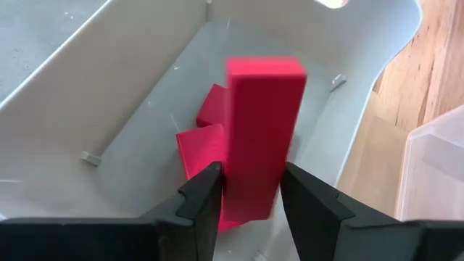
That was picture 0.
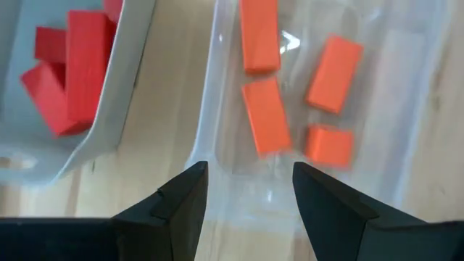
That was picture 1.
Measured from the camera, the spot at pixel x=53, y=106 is 19.7 cm away.
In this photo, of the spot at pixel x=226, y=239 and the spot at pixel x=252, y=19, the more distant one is the spot at pixel x=226, y=239.
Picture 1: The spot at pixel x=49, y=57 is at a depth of 20.5 cm.
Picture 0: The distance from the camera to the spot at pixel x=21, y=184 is 9.4 cm.
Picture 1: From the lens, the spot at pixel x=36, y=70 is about 19.4 cm away.
